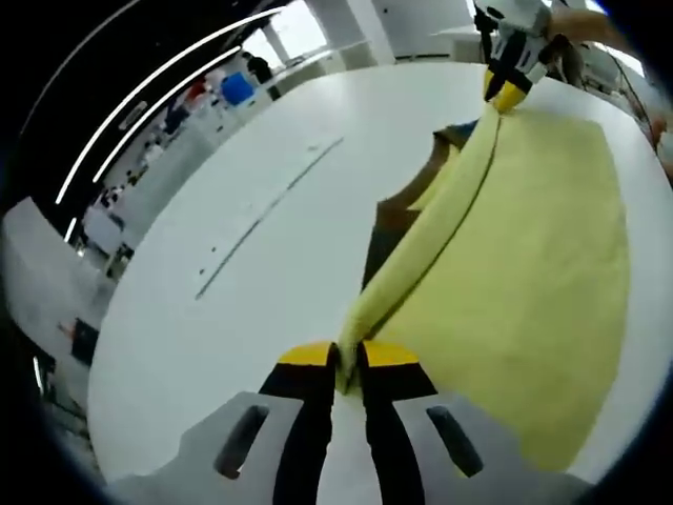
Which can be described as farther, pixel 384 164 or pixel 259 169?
pixel 259 169

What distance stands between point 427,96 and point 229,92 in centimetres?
238.4

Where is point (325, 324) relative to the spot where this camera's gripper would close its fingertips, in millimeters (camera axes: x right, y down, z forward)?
(-11, 3, 25)

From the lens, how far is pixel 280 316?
0.17 metres

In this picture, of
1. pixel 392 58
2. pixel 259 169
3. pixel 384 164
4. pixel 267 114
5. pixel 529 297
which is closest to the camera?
pixel 529 297

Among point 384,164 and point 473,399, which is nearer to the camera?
point 473,399

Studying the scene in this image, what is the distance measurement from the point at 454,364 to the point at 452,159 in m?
0.17

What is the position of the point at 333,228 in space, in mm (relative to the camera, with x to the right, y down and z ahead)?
(-10, -17, 197)

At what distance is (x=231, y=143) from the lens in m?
0.60

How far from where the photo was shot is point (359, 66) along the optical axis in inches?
116.32

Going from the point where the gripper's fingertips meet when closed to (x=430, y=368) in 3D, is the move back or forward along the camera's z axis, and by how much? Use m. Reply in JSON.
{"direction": "back", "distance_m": 0.020}

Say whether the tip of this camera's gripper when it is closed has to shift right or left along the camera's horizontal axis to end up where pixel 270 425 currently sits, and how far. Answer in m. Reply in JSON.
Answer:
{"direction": "left", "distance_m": 0.019}

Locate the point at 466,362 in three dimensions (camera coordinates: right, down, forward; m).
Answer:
(0.067, 0.063, 0.099)

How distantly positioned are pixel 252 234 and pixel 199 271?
0.10m

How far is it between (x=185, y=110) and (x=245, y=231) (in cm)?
626.7

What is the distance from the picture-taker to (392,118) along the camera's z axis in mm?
277

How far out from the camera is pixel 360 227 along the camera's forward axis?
18.6cm

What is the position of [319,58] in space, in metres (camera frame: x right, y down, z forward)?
(-0.320, -2.288, 1.968)

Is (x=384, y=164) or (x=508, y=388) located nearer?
(x=508, y=388)

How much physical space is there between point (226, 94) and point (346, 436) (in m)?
2.71

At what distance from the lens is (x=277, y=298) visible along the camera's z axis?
17.8 centimetres

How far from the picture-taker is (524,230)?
4.87 inches

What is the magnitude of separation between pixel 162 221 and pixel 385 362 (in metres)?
0.72

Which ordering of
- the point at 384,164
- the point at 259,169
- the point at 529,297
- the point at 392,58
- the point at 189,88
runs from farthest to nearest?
the point at 189,88
the point at 392,58
the point at 259,169
the point at 384,164
the point at 529,297

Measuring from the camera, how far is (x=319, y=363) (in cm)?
8.6

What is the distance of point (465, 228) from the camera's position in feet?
0.47

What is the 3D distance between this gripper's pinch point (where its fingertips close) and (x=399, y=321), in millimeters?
35
